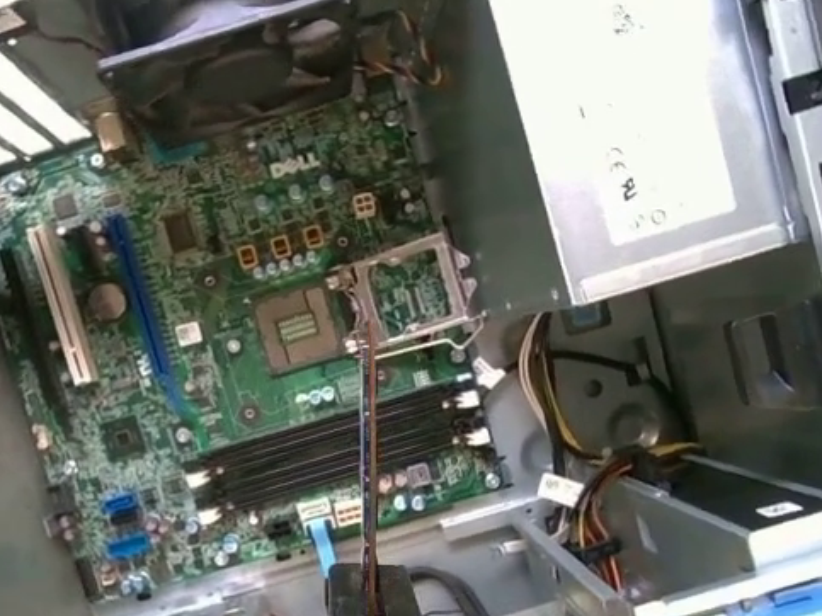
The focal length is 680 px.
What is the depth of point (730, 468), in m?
0.297
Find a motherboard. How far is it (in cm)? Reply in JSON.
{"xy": [181, 295], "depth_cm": 36.5}
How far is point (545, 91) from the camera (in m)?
0.218
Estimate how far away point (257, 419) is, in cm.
37.0
